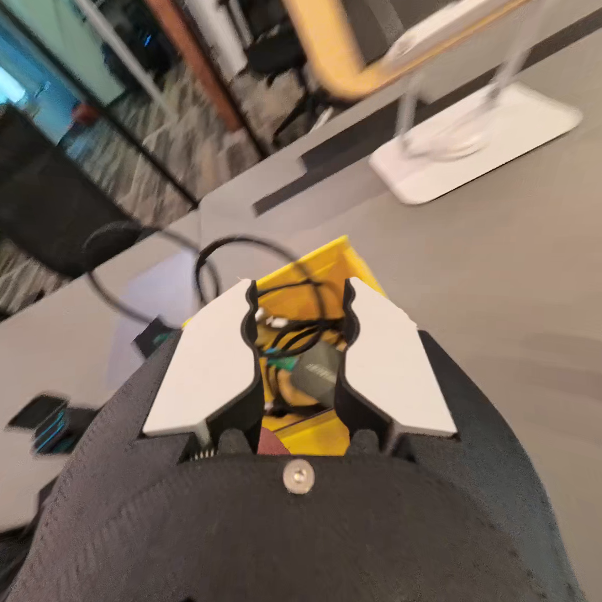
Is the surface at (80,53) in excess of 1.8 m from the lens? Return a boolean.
true
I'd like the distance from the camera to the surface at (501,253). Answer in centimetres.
roughly 29 cm
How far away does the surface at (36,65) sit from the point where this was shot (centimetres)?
roughly 430 cm
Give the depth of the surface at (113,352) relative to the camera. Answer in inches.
roughly 20 in
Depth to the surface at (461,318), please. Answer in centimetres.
roughly 28 cm
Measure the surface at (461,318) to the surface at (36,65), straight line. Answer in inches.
roughly 291 in
